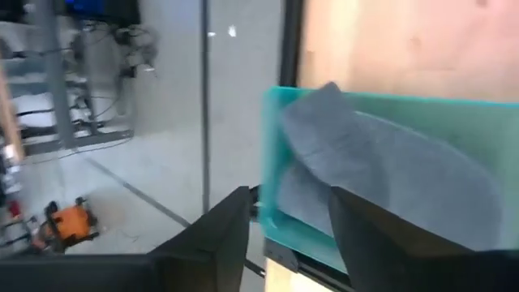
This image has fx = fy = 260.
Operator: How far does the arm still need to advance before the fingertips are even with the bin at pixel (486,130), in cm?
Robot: Roughly 12.5 cm.
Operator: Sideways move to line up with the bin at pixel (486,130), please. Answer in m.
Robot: That's 0.188 m right.
